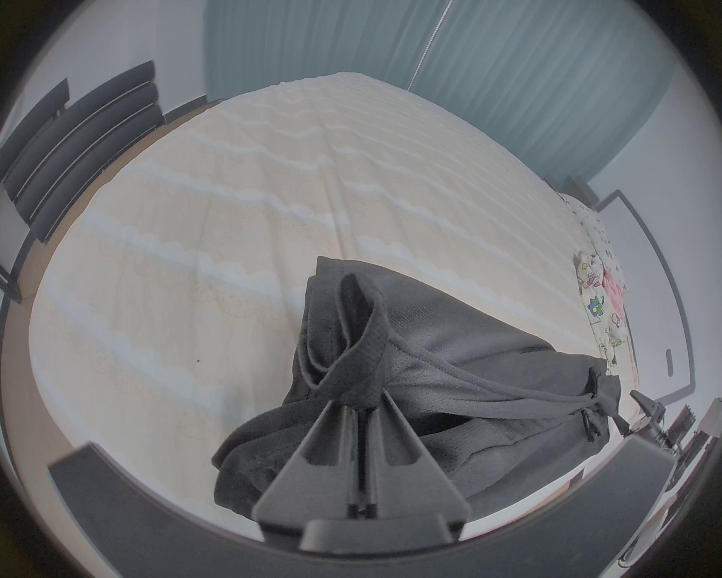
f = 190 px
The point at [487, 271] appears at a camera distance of 20.0 cm.
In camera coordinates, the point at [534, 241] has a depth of 30.0 cm.
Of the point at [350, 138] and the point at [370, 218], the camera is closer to the point at [370, 218].
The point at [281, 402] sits 9.4 cm from the camera.
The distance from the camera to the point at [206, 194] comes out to 14.0 cm.
